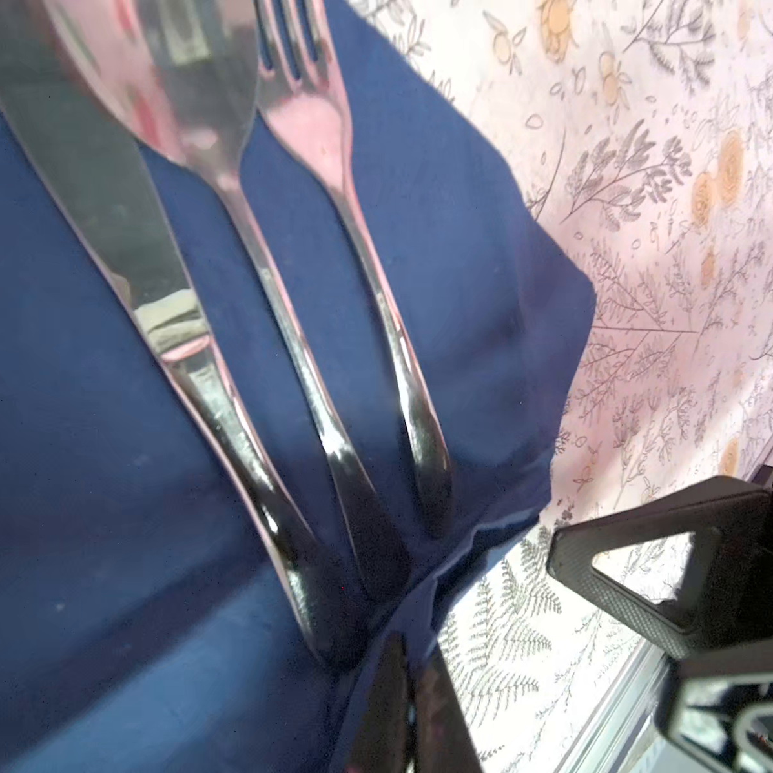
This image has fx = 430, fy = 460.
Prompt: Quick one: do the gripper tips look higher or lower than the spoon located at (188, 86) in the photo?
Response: Lower.

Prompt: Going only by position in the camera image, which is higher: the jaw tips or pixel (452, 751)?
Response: The jaw tips.

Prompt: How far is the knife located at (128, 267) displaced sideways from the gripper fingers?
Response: 5.3 centimetres left.

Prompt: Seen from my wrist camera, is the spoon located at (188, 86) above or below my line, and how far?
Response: 10.1 centimetres up.

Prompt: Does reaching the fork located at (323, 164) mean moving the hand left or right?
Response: Left.

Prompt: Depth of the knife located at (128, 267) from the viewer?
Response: ~8.2 centimetres.

